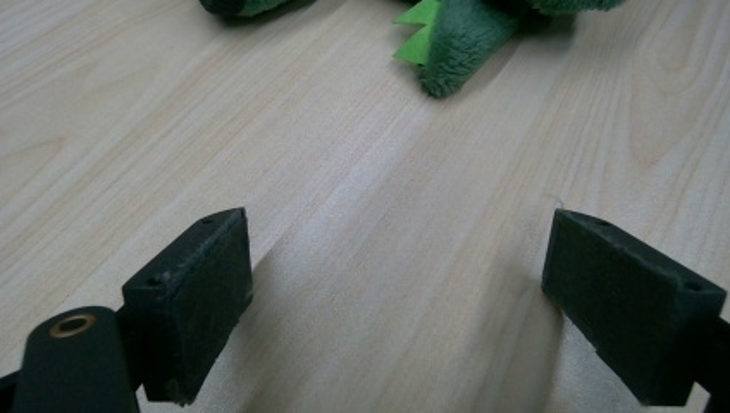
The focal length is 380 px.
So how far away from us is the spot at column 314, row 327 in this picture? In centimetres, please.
9.9 centimetres

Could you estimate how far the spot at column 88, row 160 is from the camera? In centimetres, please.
12.3 centimetres

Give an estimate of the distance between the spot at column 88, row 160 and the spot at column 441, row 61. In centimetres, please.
12.2 centimetres

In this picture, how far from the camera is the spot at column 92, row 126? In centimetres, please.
12.9 centimetres

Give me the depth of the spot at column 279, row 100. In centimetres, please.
13.5 centimetres

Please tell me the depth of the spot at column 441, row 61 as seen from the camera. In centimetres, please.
12.6 centimetres

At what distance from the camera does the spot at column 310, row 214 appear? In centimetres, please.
11.4 centimetres

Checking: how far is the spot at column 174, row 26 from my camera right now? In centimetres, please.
15.4 centimetres

